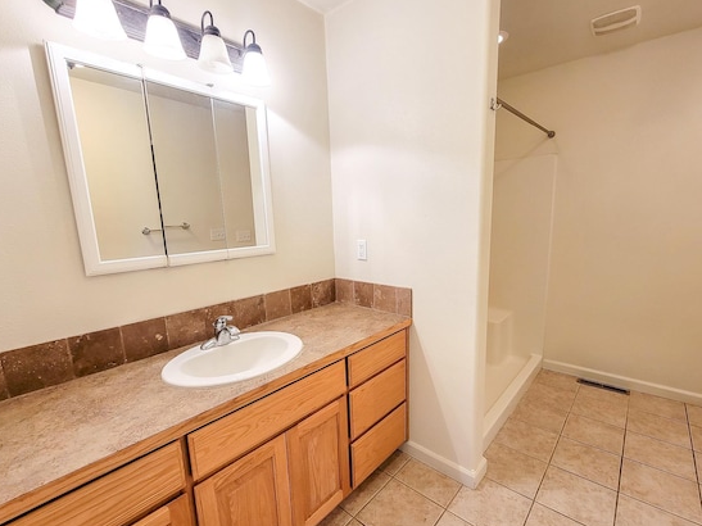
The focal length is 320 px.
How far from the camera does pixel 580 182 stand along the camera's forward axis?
2.28 m

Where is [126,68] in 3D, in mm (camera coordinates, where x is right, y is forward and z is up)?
(-782, 1233, 682)

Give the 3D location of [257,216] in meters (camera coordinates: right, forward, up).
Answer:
(-0.44, 1.62, 0.22)

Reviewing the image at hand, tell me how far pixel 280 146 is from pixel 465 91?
2.94 ft

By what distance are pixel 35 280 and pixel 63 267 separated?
0.25ft

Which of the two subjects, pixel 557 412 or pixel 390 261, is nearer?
pixel 390 261

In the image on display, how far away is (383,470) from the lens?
1.67m

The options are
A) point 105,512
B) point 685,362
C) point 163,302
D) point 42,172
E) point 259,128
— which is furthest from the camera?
point 685,362

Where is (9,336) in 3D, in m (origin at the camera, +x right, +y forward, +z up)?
(-1.02, 1.05, -0.23)

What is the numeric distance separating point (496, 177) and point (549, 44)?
0.95 m

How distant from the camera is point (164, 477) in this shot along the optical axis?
0.85m

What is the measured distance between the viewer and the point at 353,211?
183 centimetres

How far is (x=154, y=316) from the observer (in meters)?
1.31

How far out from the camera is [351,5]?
169 cm

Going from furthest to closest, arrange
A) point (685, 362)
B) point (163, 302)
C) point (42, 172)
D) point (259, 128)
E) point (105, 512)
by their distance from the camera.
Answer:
point (685, 362), point (259, 128), point (163, 302), point (42, 172), point (105, 512)

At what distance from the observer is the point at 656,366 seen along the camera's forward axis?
82.5 inches

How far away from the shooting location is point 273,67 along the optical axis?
1.63 m

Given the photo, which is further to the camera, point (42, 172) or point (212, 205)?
point (212, 205)

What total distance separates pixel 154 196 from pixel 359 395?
1153mm

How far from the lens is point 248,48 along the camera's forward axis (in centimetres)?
143

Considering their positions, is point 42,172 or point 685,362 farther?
point 685,362

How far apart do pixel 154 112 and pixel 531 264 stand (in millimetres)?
2618

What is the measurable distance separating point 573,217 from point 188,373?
104 inches
